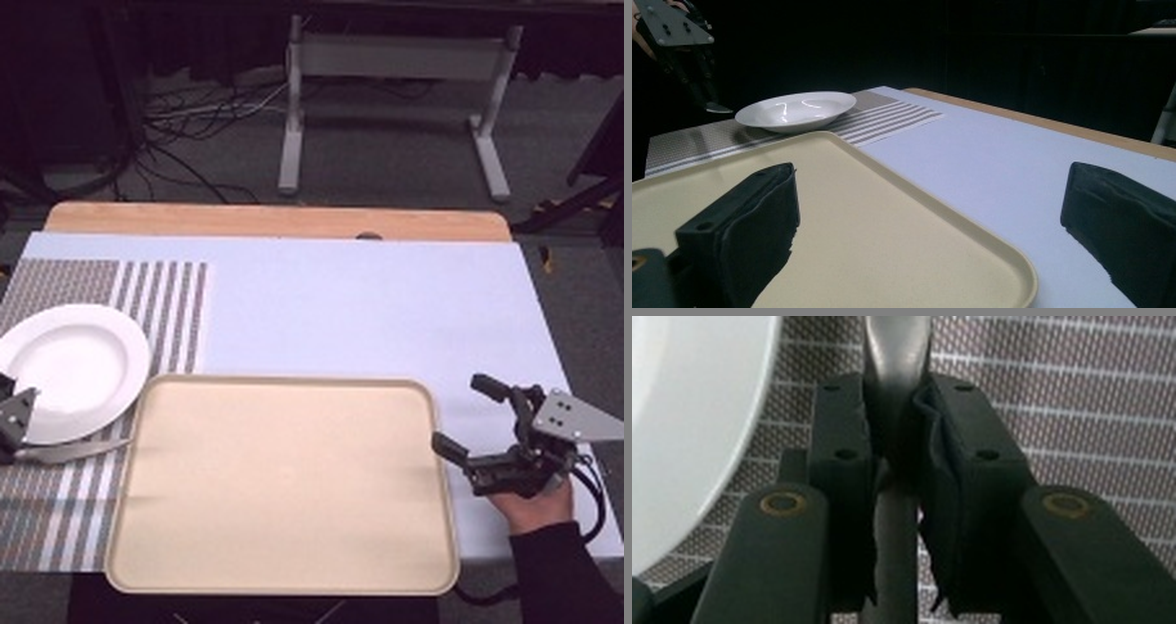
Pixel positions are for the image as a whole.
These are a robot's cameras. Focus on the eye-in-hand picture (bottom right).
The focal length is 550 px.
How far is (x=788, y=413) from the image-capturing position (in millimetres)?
171

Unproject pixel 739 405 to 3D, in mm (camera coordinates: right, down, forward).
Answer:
(-44, -17, 142)

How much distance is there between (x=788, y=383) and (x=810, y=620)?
0.121 m

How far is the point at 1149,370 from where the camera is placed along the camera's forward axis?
0.167 m

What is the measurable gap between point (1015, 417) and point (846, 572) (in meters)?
0.102

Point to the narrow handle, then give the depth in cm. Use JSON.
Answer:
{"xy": [896, 330], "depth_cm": 9.5}

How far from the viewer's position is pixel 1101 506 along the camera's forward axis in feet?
0.258

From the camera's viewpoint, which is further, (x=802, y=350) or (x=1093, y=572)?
(x=802, y=350)

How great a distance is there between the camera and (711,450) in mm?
148

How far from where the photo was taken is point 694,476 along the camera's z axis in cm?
15.2

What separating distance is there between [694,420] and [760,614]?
107 mm

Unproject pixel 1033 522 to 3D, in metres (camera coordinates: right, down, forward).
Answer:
(0.017, 0.007, 0.074)

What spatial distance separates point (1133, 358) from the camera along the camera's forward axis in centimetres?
16.5

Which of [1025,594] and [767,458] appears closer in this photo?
[1025,594]

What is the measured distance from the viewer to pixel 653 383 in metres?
0.156

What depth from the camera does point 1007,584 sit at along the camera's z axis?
8.5 centimetres

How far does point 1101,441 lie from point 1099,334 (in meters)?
0.033

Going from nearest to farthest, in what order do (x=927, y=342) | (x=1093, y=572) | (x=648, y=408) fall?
(x=1093, y=572)
(x=927, y=342)
(x=648, y=408)
